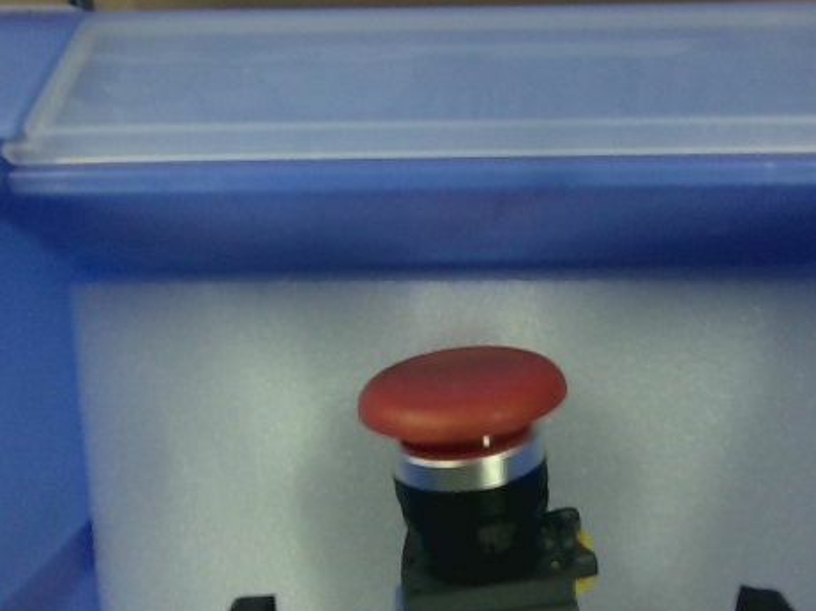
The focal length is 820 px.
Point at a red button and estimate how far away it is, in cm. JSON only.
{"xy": [467, 398], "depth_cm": 14.6}
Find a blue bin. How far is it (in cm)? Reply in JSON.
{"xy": [16, 191], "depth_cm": 13.3}
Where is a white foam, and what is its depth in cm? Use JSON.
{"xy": [717, 437], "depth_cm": 18.0}
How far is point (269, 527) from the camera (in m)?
0.18
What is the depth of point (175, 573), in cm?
18.4
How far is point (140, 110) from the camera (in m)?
0.14
